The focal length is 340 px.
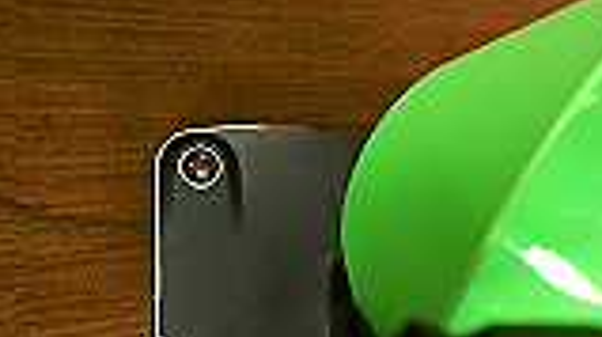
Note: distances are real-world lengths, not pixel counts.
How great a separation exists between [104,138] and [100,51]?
225 millimetres

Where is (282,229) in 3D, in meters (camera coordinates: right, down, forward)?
(-0.025, 0.079, 0.449)

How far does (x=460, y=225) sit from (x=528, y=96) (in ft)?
0.120

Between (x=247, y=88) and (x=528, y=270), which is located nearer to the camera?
(x=528, y=270)

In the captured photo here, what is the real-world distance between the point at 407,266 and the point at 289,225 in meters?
0.359

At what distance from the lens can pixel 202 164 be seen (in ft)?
1.454

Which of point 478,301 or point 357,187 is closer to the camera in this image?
point 357,187

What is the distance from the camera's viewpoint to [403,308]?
0.324 ft

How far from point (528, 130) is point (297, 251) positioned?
0.385 m

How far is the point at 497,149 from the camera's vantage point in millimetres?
86

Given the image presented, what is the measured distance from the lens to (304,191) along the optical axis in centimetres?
47.2

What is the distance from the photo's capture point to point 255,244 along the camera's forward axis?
1.430ft

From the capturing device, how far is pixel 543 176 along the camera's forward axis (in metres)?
0.162

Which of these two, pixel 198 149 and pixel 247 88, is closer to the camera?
pixel 198 149

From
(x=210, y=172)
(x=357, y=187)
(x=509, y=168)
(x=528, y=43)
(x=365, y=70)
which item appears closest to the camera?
(x=509, y=168)

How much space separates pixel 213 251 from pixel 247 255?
0.138 ft

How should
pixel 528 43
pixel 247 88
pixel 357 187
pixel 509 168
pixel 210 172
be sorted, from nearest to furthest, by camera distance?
pixel 509 168, pixel 528 43, pixel 357 187, pixel 210 172, pixel 247 88

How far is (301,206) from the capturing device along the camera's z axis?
0.464m

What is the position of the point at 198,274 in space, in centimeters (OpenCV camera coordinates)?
(-12.3, 12.8, 41.3)

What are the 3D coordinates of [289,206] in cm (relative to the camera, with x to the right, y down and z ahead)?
(-1.5, 5.1, 46.0)

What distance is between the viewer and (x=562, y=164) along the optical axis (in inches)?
6.28

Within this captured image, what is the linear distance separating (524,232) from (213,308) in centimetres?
34.6

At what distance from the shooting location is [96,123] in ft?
1.733
